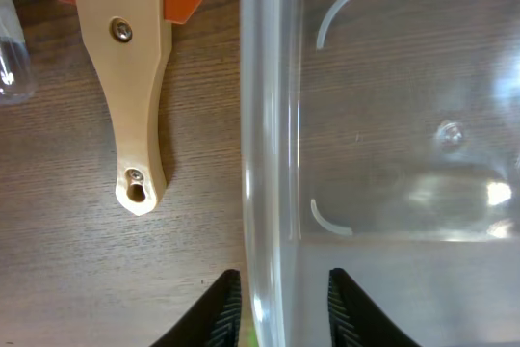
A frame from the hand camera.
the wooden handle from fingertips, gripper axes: Left by 2.8 inches, up by 2.2 inches, forward by 3.1 inches.
